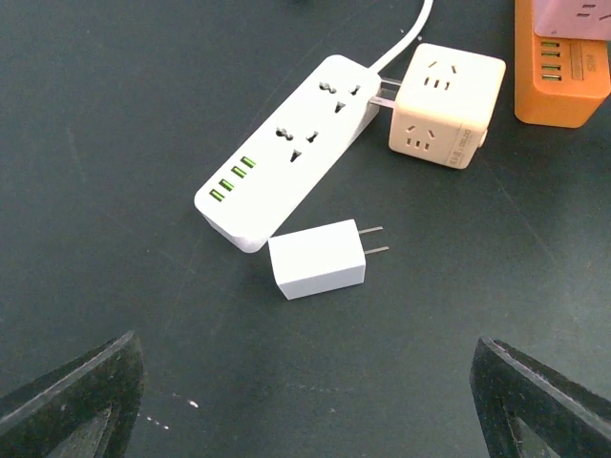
How far is the plug at 319,260 from me, looking through this camera?
[A] 10 centimeters
[B] 21 centimeters
[C] 43 centimeters
[B] 21 centimeters

How far should I advance the hand so its fingertips are level with the power strip at 265,178?
[A] 17 centimeters
[B] 35 centimeters
[A] 17 centimeters

Which way should the end effector shift to line up with the power strip at 265,178, left or right?
[A] right
[B] left
[B] left

